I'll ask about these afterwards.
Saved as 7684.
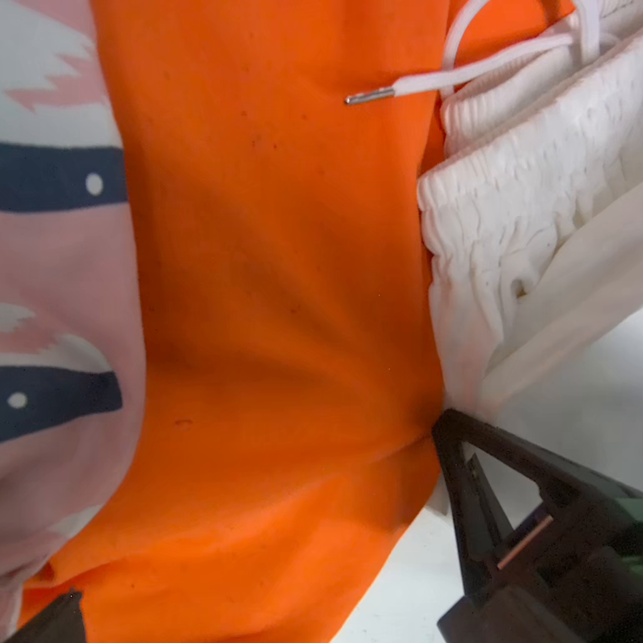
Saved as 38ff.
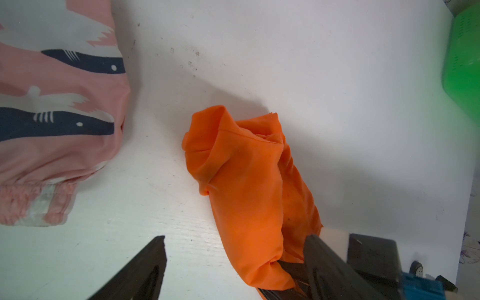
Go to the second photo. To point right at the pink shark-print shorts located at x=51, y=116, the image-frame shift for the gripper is up.
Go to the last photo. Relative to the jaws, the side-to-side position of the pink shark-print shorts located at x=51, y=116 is 6 inches left.
